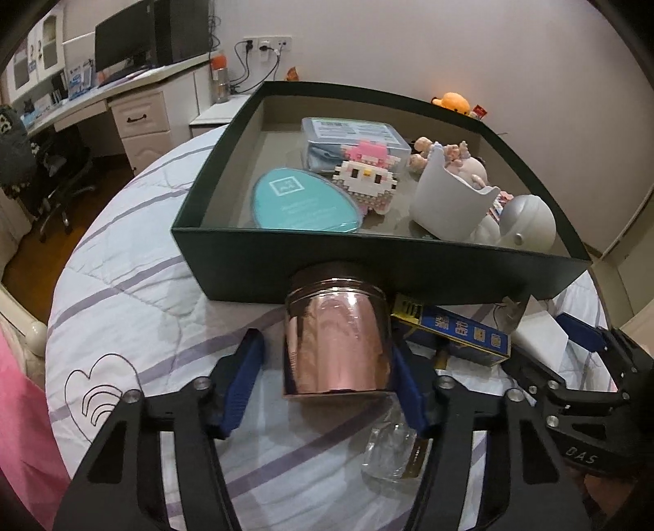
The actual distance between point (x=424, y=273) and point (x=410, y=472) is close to 9.2 centimeters.
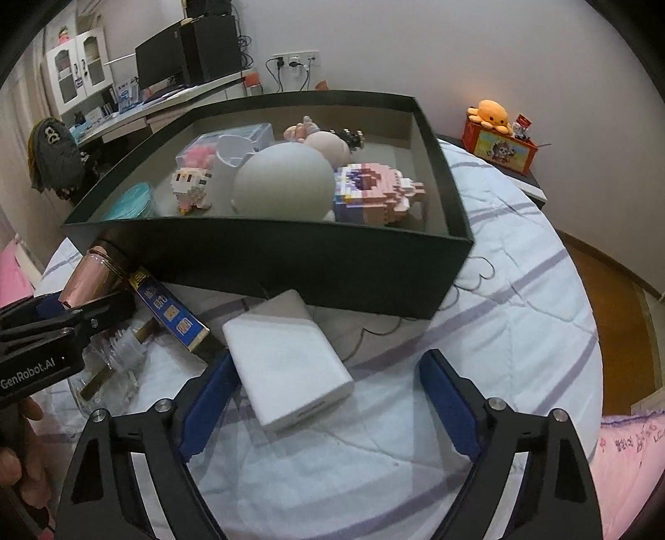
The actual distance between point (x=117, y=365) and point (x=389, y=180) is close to 19.7 centimeters.
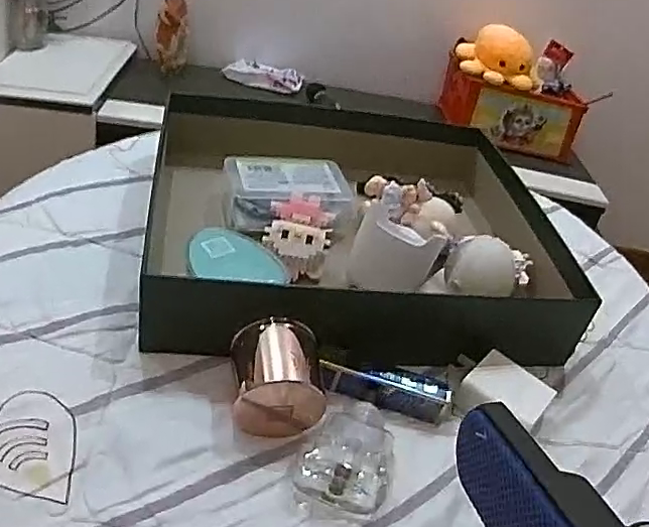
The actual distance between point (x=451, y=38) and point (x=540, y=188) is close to 46.5 centimeters.
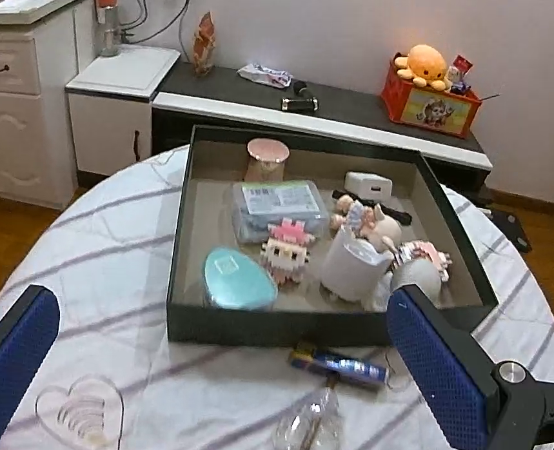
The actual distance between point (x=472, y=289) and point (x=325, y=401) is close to 17.6 centimeters.
